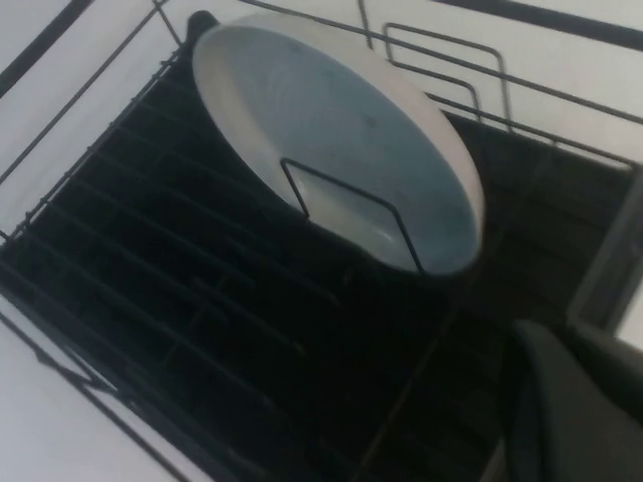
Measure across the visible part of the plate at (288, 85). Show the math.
Physical span ≈ 18.0 cm
Opposite edges: (211, 30), (478, 246)
Apparent span = √((478 - 211)² + (246 - 30)²) = 343 px
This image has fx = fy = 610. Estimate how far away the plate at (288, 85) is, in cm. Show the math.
Distance = focal length × physical span / apparent span = 610 × 18.0 / 343 = 32.0 cm
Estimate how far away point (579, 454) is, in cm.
7.1
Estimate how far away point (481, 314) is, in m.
0.38
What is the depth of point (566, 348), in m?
0.10
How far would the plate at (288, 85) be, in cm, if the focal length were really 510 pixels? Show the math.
Distance = focal length × physical span / apparent span = 510 × 18.0 / 343 = 26.8 cm
